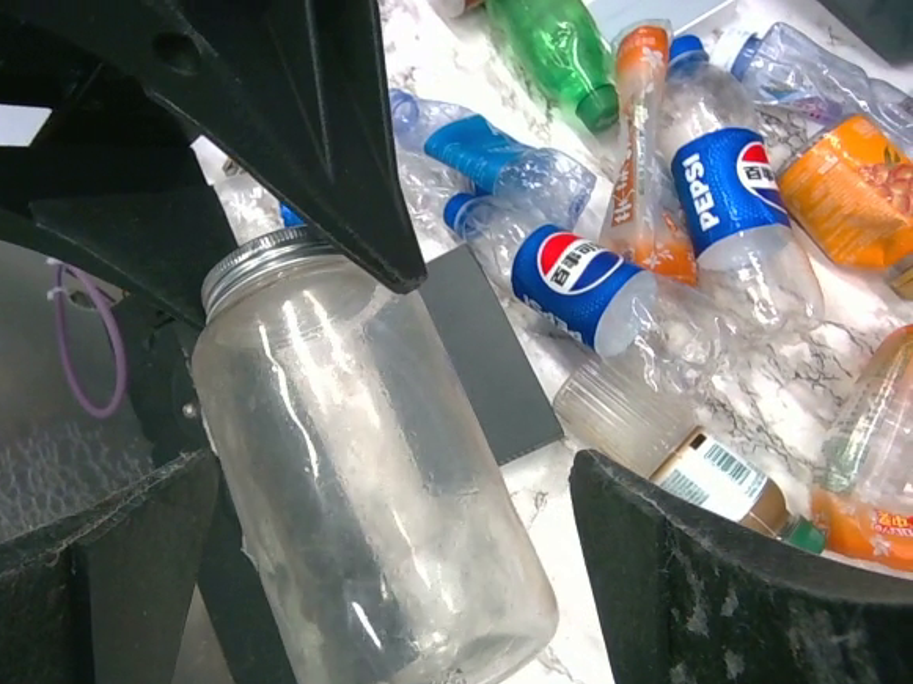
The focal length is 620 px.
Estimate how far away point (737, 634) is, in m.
0.070
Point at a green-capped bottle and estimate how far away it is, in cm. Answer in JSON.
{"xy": [558, 46], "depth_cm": 45.4}
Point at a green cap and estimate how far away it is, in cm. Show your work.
Position in the image: (596, 110)
Edge pixels: (590, 93), (611, 125)
Apparent size = √((611 - 590)² + (125 - 93)²) = 38 px
Physical size ≈ 2.7 cm
Distance from the camera = focal length · physical size / apparent size = 620 · 2.7 / 38 = 44.1 cm
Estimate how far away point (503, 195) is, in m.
0.429
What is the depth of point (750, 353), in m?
0.413
